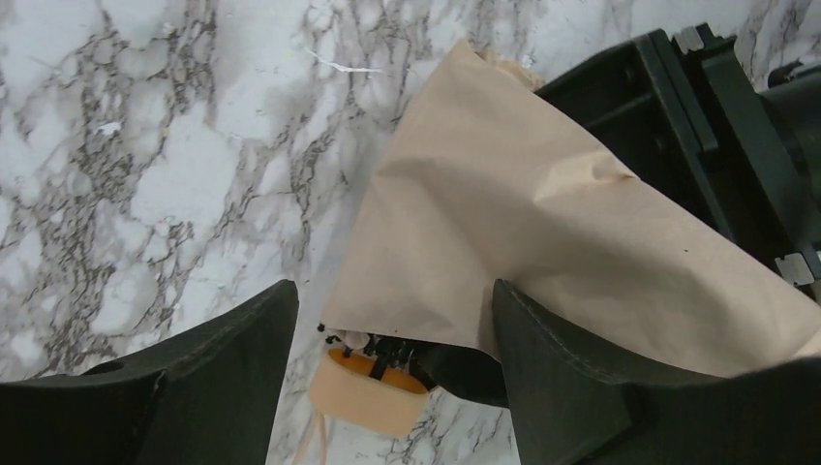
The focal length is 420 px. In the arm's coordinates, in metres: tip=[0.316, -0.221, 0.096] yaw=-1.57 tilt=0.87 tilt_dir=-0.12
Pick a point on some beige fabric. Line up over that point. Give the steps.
Beige fabric: pixel (502, 199)
Spot straight below the gripper: (393, 290)
Gap right in the picture ≈ 0.029 m
Gap up in the picture ≈ 0.030 m
Picture right, in the arm's axes = (cos(yaw), sin(yaw)) = (cos(-1.57), sin(-1.57)) = (0.001, -1.000)
Picture up, in the arm's axes = (-sin(yaw), cos(yaw)) = (1.000, 0.001)
Move = gap right · picture right + gap up · picture up = 0.029 · (0.001, -1.000) + 0.030 · (1.000, 0.001) = (0.030, -0.029) m
Target = tip + move = (0.316, -0.221) + (0.030, -0.029) = (0.346, -0.250) m
Distance to move = √(0.030² + (-0.029)²) = 0.042 m
Lined up to begin with (within 0.02 m)? 0.042 ≥ 0.02, so no
